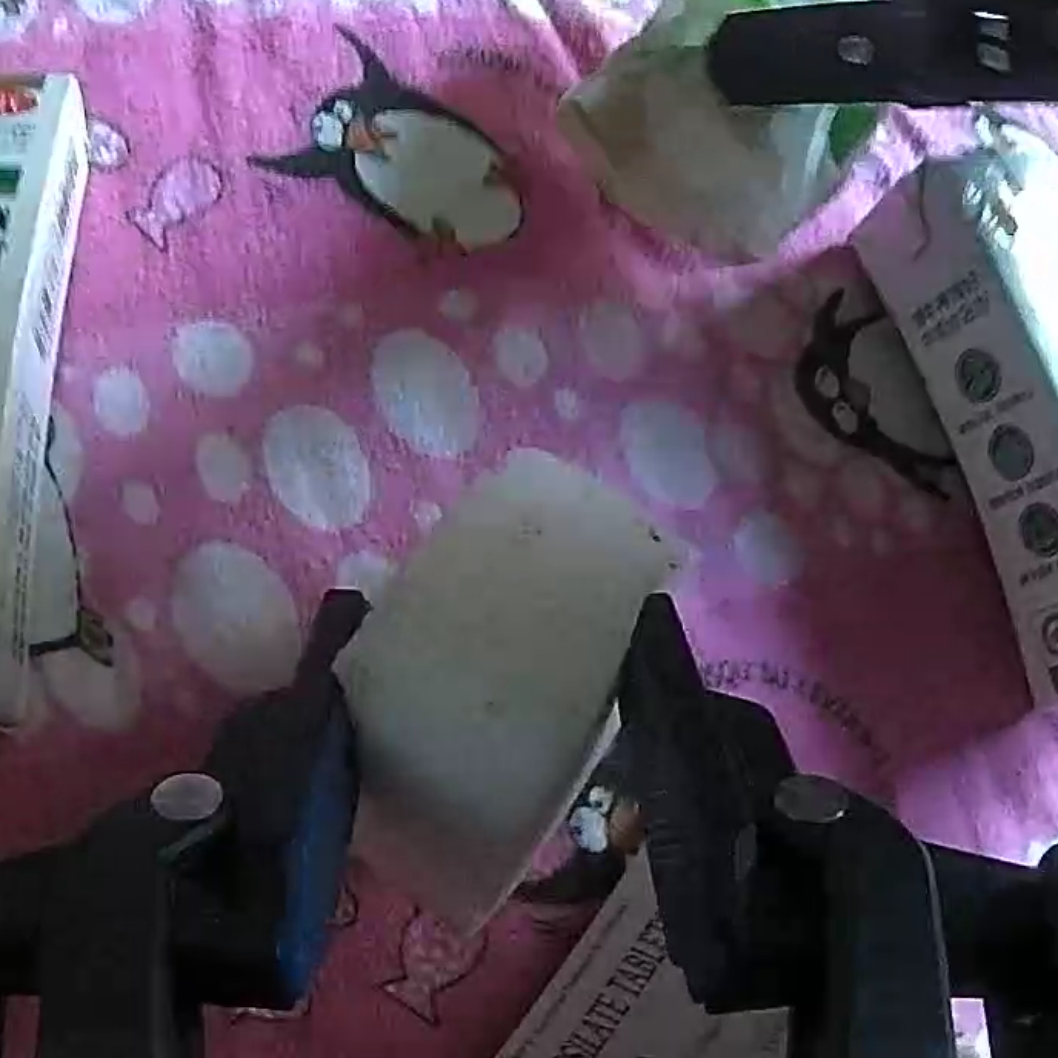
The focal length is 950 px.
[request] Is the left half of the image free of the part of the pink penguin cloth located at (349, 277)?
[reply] no
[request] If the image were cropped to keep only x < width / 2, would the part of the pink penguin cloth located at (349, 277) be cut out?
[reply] no
